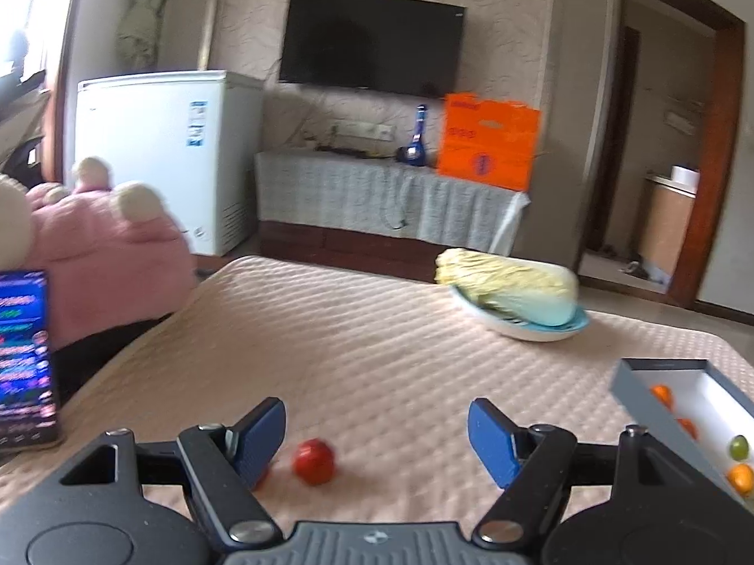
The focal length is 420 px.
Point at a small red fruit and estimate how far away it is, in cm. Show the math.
Location: (314, 460)
Edges: (290, 465), (336, 459)
Apparent size = √((336 - 290)² + (465 - 459)²) = 46 px
Real size ≈ 3.2 cm
Depth = focal length × real size / apparent size = 420 × 3.2 / 46 = 29.2 cm
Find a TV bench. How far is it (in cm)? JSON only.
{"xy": [379, 197], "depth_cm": 183.7}
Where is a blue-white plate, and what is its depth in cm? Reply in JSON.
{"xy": [529, 331], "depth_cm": 50.5}
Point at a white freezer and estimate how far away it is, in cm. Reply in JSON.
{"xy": [165, 152], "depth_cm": 158.8}
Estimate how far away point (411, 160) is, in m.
1.99
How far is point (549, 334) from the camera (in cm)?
50.6
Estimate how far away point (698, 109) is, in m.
2.73
